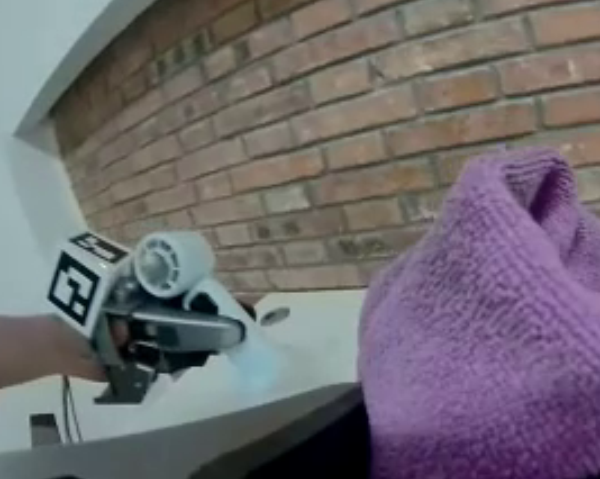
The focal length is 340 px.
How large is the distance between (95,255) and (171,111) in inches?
21.98

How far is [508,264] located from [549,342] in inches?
0.72

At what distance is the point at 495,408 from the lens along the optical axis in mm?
60

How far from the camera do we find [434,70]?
0.44m

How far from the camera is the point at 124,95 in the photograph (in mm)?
855

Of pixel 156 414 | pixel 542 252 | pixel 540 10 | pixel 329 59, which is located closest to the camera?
pixel 542 252

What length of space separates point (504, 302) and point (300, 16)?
23.77 inches

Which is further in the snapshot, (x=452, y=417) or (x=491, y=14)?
(x=491, y=14)

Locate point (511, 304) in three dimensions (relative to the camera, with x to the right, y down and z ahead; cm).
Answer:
(4.2, 1.4, 6.0)

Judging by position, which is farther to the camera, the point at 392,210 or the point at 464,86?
the point at 392,210

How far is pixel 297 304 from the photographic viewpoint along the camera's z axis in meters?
0.72

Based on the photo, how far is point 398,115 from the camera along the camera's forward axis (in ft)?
1.64

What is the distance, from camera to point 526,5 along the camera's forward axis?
1.080 feet

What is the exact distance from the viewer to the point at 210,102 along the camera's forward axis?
70.2 centimetres

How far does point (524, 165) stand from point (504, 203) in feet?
0.05

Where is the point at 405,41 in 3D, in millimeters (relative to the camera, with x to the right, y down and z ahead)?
(145, -300, 447)

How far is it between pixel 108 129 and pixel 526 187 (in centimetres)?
111.2

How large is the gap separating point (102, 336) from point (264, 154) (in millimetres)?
459

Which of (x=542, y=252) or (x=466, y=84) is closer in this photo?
(x=542, y=252)

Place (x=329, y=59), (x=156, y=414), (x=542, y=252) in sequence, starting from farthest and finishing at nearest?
1. (x=156, y=414)
2. (x=329, y=59)
3. (x=542, y=252)

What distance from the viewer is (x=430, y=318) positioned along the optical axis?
0.255 feet

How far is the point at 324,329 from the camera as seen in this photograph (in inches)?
24.18

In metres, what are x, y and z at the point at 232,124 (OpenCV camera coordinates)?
(-0.143, -0.229, 0.691)
